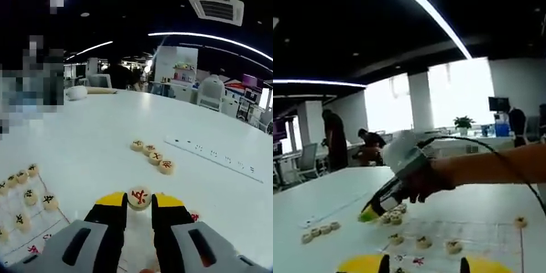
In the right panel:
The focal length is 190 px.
Checking: how far is the paper chessboard located at 478,239 from my camera right now?
0.30 meters
If you stretched a string from point 278,96 straight to the paper chessboard located at 478,239, how long would it be?
6.12 meters
Which object has the greater depth, point 364,172 or point 450,54?
Point 450,54
Taking 3 meters as the threshold, is point 278,96 beyond it from the camera? Return a boolean.
True
Is the distance from the camera to point 398,241 smaller than the distance from the camera to point 309,166? Return a boolean.
True
From this vantage point, how far off is point 374,89?
5.89 meters
What distance is point 527,269 from the camera at?
0.19 meters
